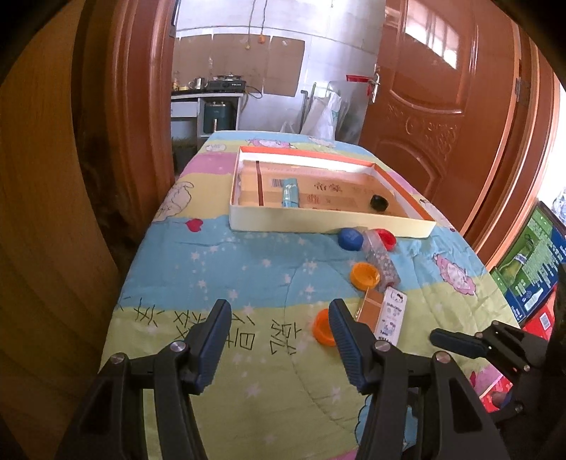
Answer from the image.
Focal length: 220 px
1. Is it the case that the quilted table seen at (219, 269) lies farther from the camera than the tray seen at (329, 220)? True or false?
False
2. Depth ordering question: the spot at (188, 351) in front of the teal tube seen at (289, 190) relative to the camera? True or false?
True
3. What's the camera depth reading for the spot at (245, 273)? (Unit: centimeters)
19.6
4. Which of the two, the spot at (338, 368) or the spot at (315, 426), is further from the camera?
spot at (338, 368)
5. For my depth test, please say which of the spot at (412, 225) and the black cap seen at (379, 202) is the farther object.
black cap seen at (379, 202)
